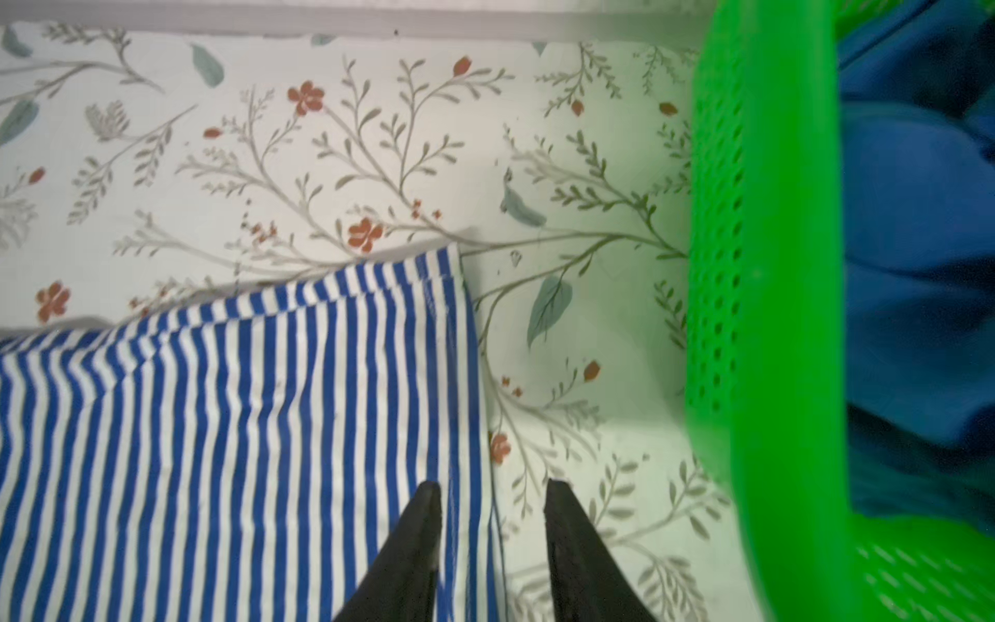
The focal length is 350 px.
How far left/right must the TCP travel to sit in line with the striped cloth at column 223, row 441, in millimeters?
It comes to 114 millimetres to the left.
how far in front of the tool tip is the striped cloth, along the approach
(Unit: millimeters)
47 millimetres.
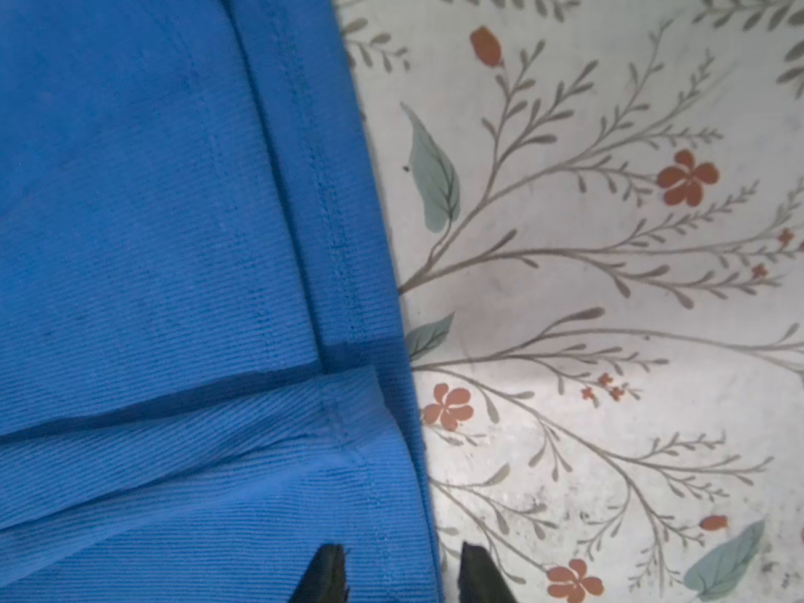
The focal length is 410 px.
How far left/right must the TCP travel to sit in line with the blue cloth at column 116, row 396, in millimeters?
It comes to 90 millimetres to the left.
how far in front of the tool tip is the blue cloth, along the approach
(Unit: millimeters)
49 millimetres.
